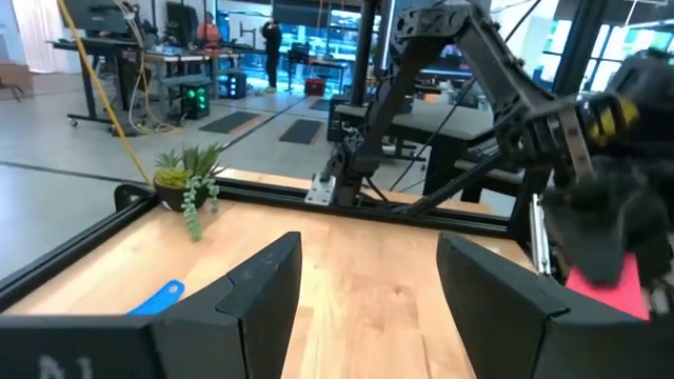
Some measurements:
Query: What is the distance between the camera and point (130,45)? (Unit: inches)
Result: ~145.7 in
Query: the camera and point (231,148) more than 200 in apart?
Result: no
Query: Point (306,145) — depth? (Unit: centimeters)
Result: ~414.2 cm
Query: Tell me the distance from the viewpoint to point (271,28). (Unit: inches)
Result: ~205.0 in
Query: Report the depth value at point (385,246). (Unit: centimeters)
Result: ~61.6 cm
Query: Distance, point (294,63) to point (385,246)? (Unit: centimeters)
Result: ~532.2 cm
